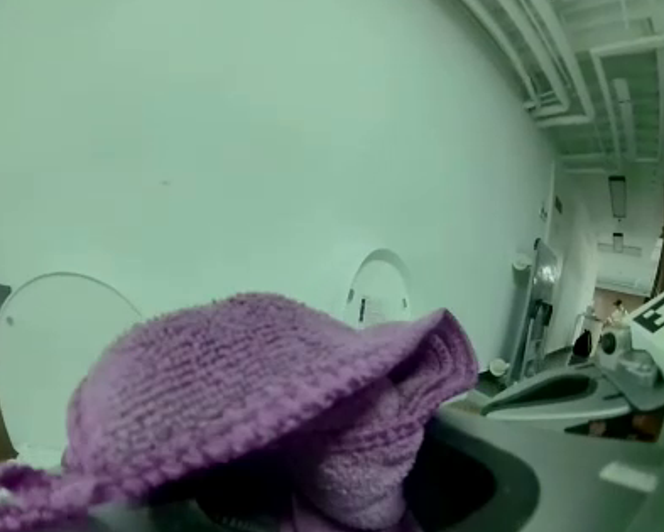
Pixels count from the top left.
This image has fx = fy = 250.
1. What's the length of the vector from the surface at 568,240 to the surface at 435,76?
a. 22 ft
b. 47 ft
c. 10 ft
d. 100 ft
c
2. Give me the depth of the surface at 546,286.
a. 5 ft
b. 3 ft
a
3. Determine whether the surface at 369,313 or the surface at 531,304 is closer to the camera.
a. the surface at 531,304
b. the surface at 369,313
b
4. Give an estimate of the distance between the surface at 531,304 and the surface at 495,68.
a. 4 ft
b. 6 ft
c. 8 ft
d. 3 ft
b
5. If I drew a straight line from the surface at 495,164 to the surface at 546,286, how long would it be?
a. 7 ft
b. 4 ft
b
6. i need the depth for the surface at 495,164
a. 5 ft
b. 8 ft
a
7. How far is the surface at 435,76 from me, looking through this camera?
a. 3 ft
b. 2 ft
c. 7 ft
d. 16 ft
a
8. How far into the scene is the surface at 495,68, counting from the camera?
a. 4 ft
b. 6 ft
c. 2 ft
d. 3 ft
a
